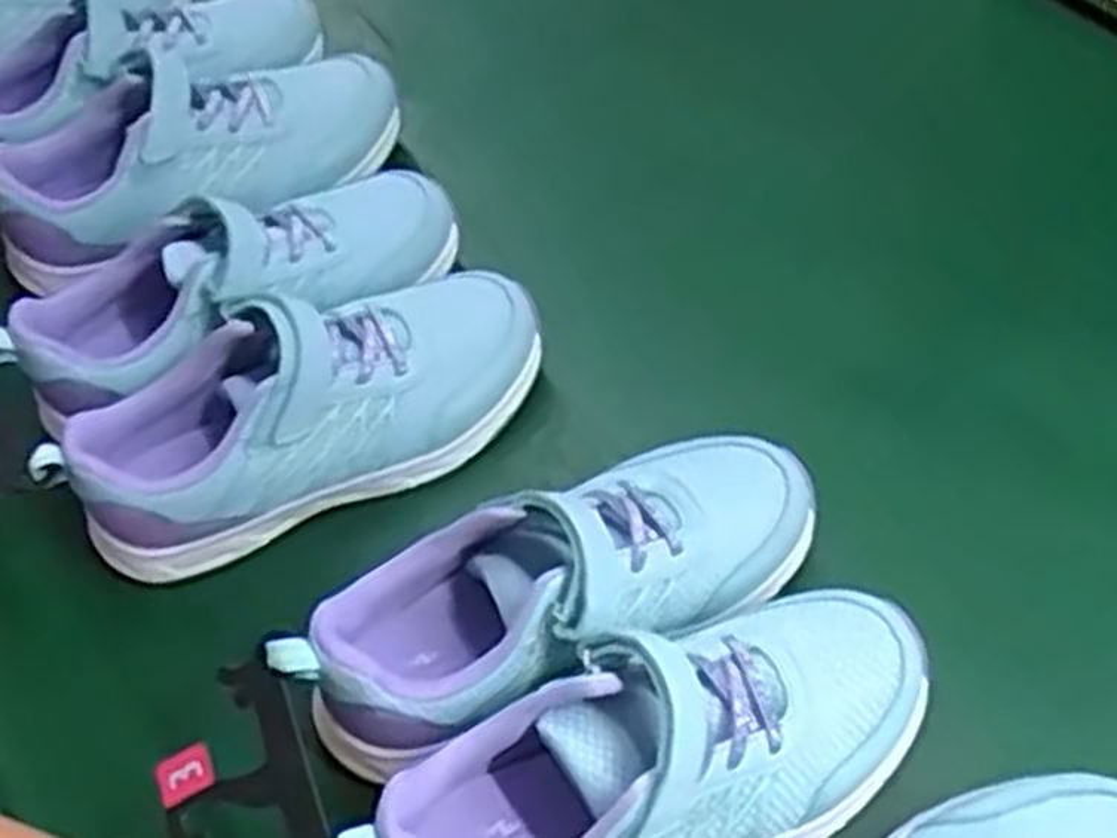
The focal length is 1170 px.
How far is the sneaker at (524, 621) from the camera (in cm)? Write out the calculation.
Opposite edges: (312, 706), (807, 470)
True size parallel to the image plane: about 23.6 cm
Apparent size = sqrt((807 - 312)^2 + (706 - 470)^2) = 548 px
Depth = focal length * true size / apparent size = 1170 * 23.6 / 548 = 50.4 cm
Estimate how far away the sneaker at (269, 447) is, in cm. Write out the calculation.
Opposite edges: (77, 496), (536, 310)
True size parallel to the image plane: about 23.9 cm
Apparent size = sqrt((536 - 77)^2 + (496 - 310)^2) = 495 px
Depth = focal length * true size / apparent size = 1170 * 23.9 / 495 = 56.5 cm
